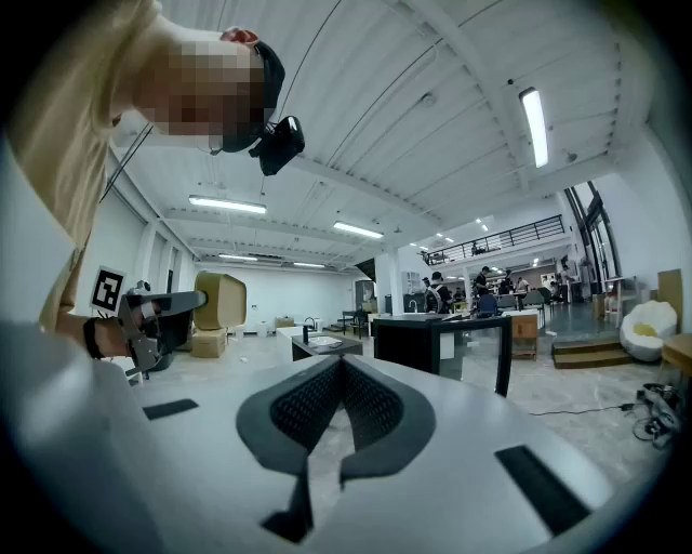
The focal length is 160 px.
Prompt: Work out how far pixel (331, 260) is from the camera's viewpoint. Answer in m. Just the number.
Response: 5.81

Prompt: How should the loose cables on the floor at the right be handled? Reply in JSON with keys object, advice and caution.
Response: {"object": "loose cables", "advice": "gather them gently by hand, untangle and coil them loosely", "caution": "check they are unplugged and don't yank on the connectors"}

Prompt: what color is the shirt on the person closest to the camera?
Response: The shirt is tan.

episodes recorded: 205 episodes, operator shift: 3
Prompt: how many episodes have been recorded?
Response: 205 episodes have been recorded.

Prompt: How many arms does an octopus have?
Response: An octopus has eight arms.

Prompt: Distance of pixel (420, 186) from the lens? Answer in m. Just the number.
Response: 2.38

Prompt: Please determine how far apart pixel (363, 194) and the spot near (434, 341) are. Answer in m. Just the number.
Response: 2.33

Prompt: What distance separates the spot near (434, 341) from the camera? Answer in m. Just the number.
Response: 0.59

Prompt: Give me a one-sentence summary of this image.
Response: A fisheye view past a dark two-jawed gripper shows a person with head-mounted gear leaning in at the left of a large white workshop, with desks, boxes and other people in the background.

